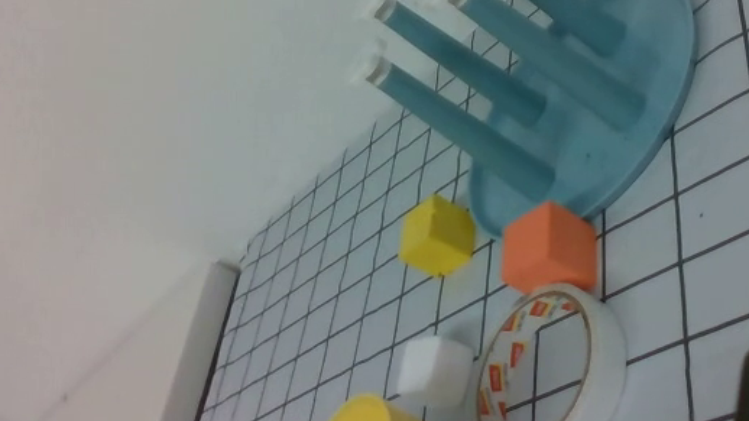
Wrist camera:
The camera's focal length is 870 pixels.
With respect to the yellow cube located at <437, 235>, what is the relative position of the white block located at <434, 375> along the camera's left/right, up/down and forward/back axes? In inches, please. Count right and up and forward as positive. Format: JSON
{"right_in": 0.0, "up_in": -2.6, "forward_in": -2.0}

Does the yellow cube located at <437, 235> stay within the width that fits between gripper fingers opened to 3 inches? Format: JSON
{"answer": true}

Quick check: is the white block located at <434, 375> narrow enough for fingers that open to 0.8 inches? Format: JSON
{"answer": false}

